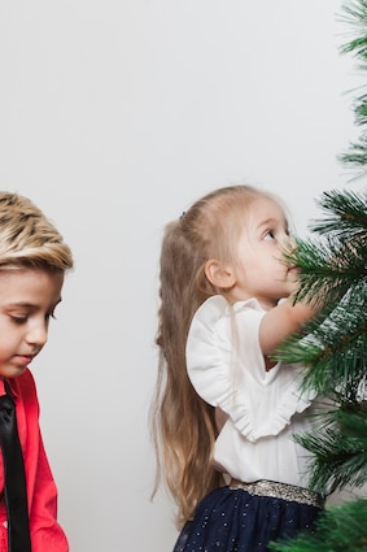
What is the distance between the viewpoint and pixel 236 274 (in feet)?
5.75

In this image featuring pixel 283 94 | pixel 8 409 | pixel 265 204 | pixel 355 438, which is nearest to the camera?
pixel 355 438

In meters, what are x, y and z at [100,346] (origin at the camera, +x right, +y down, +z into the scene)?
(-0.18, 0.15, 2.37)

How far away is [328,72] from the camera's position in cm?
210

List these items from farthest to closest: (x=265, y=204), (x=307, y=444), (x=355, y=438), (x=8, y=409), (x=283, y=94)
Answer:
(x=283, y=94) → (x=265, y=204) → (x=8, y=409) → (x=307, y=444) → (x=355, y=438)

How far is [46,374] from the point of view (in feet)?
7.96

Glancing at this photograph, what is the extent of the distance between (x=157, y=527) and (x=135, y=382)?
307 millimetres

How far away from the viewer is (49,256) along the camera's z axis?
4.79 ft

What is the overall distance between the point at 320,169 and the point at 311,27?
0.28 meters

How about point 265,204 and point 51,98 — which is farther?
point 51,98

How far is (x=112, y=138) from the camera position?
7.73 ft

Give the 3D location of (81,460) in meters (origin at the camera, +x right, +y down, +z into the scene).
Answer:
(-0.22, 0.40, 2.37)

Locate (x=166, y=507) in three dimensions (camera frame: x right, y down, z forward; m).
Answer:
(-0.03, 0.48, 2.28)

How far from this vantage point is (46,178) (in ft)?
8.01

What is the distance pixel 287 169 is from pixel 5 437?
2.93 feet

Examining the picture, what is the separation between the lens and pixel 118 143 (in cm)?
235

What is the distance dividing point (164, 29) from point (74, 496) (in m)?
1.01

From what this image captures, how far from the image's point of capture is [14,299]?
4.75 feet

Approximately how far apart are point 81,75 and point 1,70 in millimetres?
223

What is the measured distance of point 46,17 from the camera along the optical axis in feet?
8.06

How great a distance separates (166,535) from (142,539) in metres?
0.06

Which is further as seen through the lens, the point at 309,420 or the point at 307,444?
the point at 309,420

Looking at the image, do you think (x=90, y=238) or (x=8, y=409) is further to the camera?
(x=90, y=238)
